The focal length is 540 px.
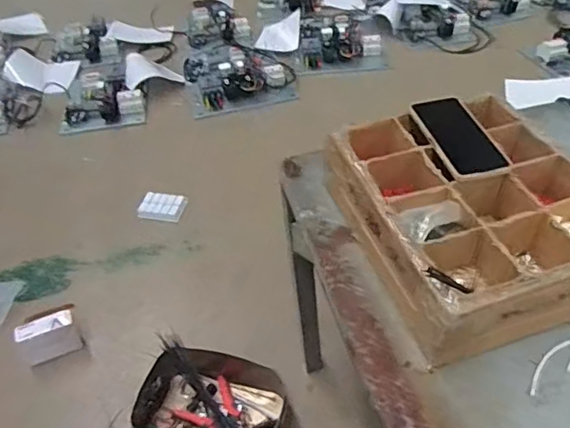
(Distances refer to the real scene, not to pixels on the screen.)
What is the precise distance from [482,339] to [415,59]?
1.969 metres

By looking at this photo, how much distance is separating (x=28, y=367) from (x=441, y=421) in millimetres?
1101

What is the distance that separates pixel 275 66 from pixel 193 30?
56.5cm

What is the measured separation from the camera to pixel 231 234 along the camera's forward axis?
5.110 ft

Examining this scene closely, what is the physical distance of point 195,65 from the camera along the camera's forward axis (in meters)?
2.251

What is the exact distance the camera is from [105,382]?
1.331m

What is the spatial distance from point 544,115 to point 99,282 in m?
1.189

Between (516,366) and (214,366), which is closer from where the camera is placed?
(516,366)

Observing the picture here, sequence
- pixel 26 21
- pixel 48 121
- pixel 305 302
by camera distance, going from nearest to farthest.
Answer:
pixel 305 302 < pixel 48 121 < pixel 26 21

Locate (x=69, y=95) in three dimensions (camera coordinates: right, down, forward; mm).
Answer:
(-834, -461, 2077)

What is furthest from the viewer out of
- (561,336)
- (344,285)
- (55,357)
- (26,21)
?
(26,21)

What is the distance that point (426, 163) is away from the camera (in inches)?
28.13

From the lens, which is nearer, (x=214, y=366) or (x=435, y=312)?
(x=435, y=312)

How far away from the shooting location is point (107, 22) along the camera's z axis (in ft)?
8.120

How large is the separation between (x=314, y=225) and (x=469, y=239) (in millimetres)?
222

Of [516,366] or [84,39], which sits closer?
[516,366]

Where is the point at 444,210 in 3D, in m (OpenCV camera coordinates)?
(0.198, -0.005, 0.666)

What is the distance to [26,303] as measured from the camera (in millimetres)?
1407

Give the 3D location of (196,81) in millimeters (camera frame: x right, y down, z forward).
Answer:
(-365, -546, 2207)

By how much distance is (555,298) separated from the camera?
59.9cm

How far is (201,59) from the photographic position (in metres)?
2.258

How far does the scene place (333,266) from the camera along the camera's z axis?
0.723m

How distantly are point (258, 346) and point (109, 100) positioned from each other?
1.156 meters
